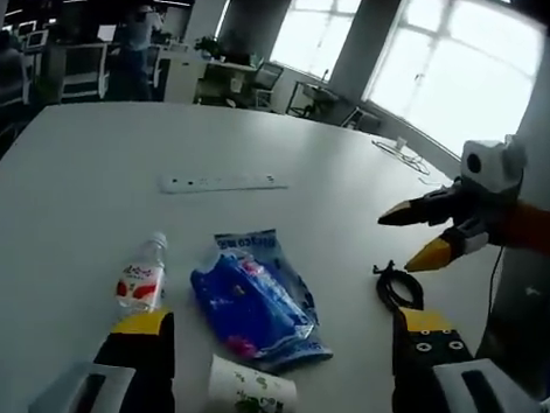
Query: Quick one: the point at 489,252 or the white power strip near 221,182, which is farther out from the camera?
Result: the point at 489,252
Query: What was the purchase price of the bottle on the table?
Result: The photo cannot show that.
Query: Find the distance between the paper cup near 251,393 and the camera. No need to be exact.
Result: 0.16 metres
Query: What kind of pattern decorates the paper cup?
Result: The white cup bears a green printed pattern.
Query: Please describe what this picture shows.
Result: Robotic grippers are positioned around a white table holding a bottle, a blue plastic package, a paper cup, a power strip and a coiled black cable, with an office and bright windows in the background.
